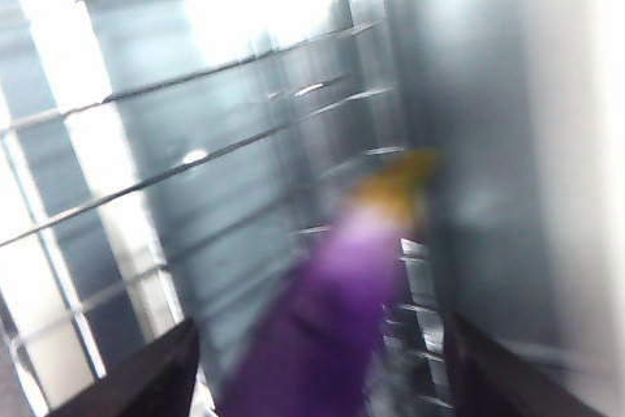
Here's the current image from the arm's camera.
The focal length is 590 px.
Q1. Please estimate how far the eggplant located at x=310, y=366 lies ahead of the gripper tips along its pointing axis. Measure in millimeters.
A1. Approx. 32 millimeters

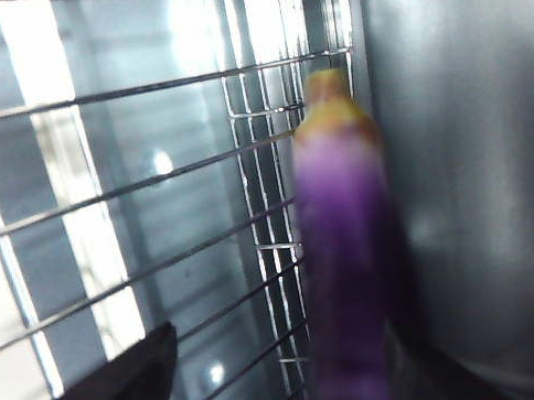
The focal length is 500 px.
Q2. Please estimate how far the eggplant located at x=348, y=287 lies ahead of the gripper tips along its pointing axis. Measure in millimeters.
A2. Approx. 59 millimeters

